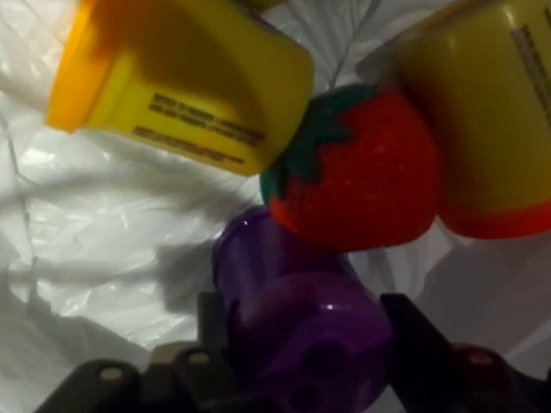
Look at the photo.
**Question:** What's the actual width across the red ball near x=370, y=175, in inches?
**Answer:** 1.7in

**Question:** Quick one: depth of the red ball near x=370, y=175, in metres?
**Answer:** 0.139m

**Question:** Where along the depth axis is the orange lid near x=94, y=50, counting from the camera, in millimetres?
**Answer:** 122mm

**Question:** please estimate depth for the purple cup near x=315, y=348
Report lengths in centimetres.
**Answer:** 14.0cm

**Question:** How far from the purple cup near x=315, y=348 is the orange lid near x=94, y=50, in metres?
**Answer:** 0.085m

